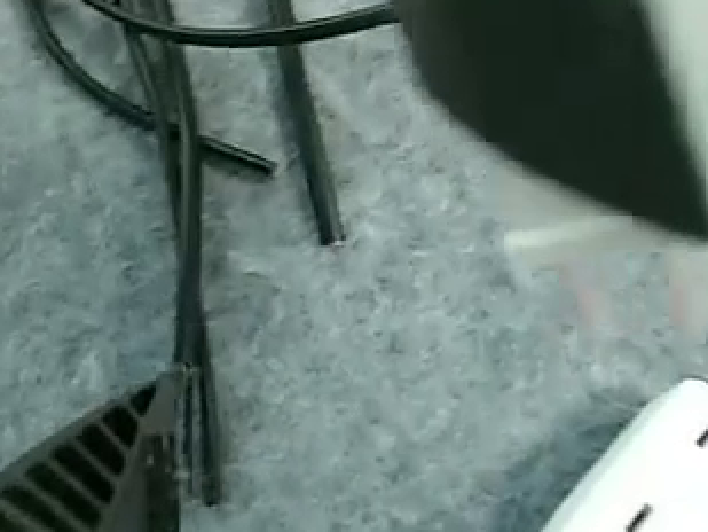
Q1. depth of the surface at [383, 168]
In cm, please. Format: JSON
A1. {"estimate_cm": 22.5}

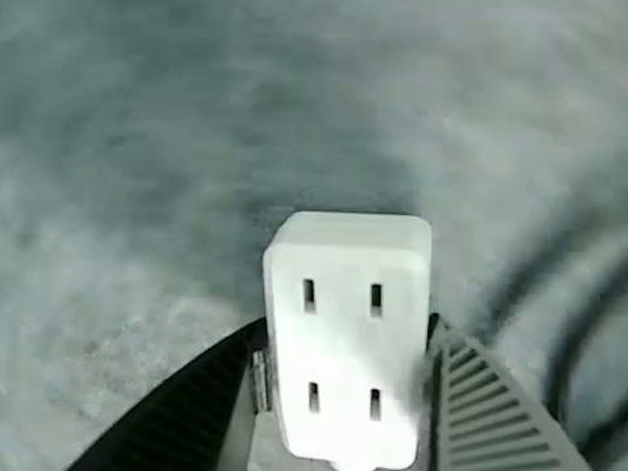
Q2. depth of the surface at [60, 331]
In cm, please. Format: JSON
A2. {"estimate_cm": 13.2}

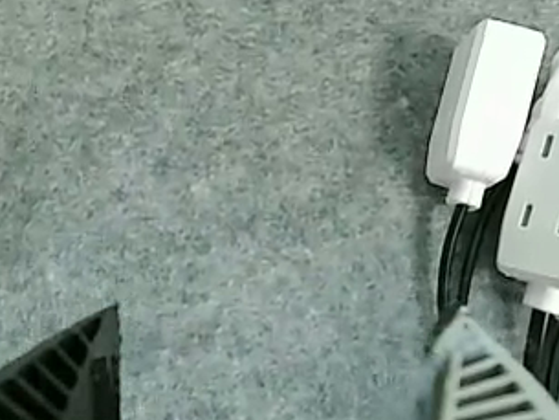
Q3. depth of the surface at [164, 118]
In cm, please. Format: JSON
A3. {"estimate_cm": 27.5}

